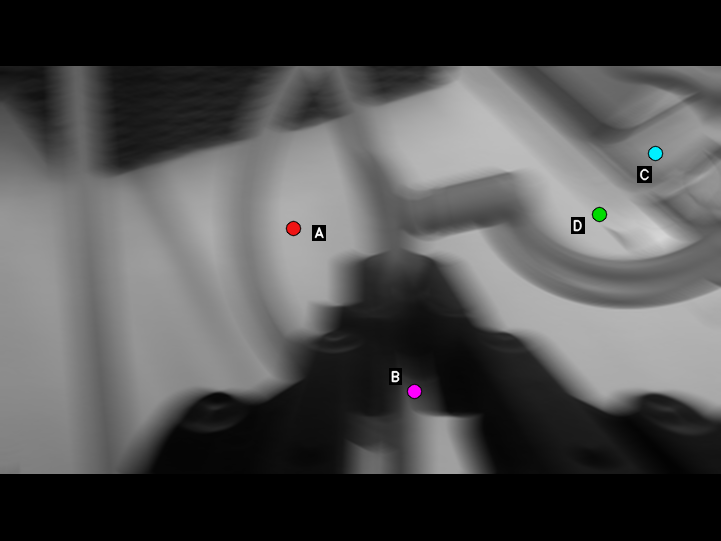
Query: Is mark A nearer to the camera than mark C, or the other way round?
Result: mark A
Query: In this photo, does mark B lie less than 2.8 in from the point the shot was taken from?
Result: no
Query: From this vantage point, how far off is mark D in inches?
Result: about 14.8 in
